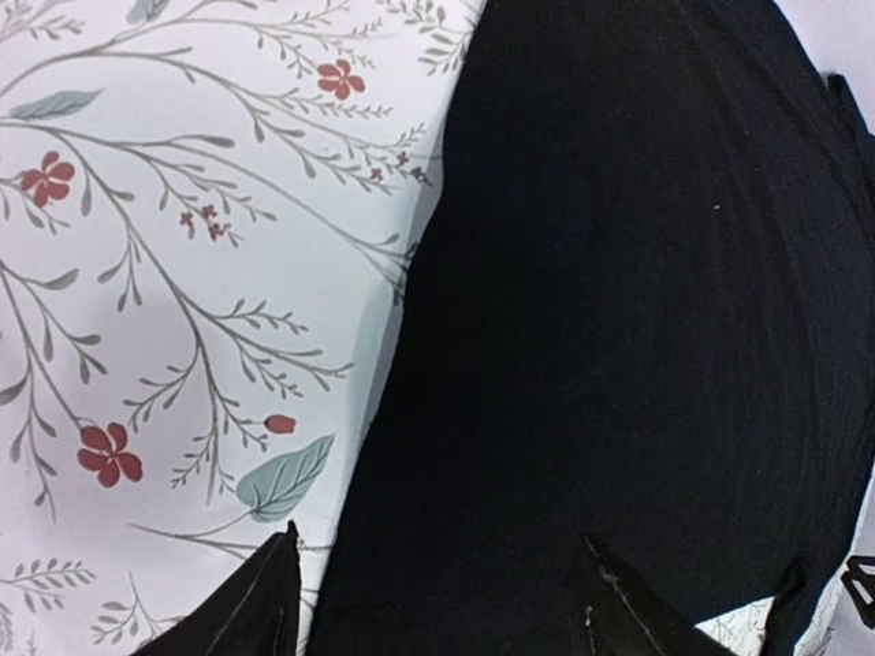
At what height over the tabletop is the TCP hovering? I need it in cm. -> ~4.2 centimetres.
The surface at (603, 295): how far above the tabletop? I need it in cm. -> ~0.0 centimetres.
